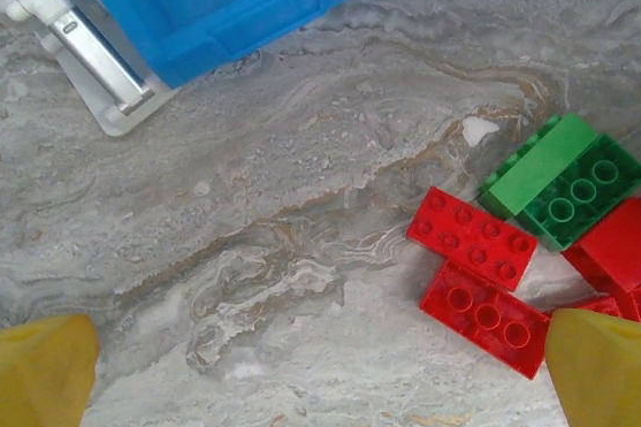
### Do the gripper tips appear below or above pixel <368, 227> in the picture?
The gripper tips appear below pixel <368, 227> in the picture.

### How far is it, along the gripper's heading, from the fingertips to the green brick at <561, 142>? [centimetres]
15.5 cm in the pointing direction.

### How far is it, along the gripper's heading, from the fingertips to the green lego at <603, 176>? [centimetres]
15.4 cm in the pointing direction.

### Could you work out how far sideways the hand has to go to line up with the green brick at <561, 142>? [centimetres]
13.0 cm to the right.

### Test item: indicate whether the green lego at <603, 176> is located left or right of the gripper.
The answer is right.

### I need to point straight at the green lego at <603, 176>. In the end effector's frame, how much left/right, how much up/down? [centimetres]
Go 15.8 cm to the right and 3.8 cm down.

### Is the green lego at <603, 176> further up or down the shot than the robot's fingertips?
In the shot, the green lego at <603, 176> appears further up.

